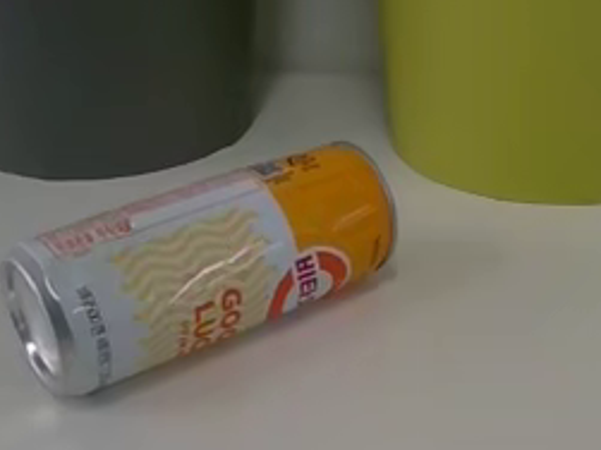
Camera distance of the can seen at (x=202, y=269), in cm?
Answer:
Around 30 centimetres.
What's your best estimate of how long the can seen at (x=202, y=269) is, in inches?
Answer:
Around 5 inches.
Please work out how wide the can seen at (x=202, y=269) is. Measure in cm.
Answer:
Around 6 centimetres.
